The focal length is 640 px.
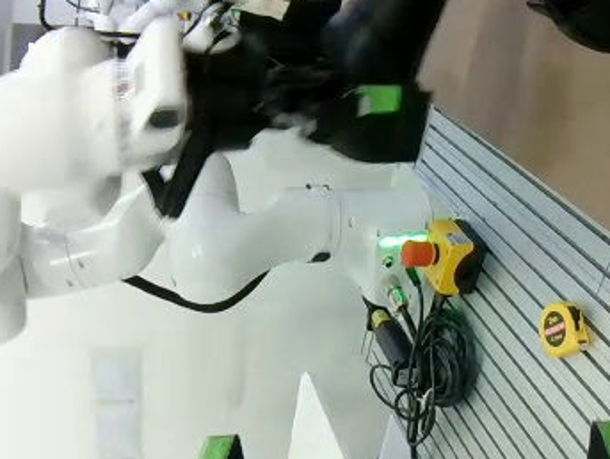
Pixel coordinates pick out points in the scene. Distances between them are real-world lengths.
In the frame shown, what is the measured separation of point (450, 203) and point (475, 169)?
81 millimetres

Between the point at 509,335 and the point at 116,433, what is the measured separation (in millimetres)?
1826

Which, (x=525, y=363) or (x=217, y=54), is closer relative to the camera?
(x=217, y=54)

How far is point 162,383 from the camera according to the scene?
2.227m

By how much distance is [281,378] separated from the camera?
239.7 cm

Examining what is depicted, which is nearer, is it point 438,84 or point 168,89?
point 168,89

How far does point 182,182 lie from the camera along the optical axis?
499 mm

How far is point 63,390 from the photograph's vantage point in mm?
2067

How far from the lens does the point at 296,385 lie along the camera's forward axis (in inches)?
95.28

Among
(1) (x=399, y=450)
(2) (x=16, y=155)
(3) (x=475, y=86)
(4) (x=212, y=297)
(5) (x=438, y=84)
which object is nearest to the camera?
(2) (x=16, y=155)

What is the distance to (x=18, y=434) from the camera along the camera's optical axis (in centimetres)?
204.2

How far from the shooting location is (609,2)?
0.331m

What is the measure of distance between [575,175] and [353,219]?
0.491 m

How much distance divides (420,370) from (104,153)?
63.1 centimetres

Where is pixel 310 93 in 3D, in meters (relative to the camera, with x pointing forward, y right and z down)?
(0.528, 0.003, -0.112)

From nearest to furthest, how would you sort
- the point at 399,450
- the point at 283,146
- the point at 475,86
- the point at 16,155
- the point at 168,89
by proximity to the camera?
the point at 168,89 < the point at 16,155 < the point at 475,86 < the point at 399,450 < the point at 283,146

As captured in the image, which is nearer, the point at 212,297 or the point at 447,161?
the point at 212,297

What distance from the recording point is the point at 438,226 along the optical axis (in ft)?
2.837

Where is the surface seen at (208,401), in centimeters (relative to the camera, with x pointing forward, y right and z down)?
(233.5, -36.9, 63.1)

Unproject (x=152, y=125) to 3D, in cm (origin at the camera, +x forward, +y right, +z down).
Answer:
(44.8, -11.0, -7.3)

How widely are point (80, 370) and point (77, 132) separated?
5.890 ft

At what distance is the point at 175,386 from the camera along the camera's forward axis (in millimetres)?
2250

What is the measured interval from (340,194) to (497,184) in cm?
24.4
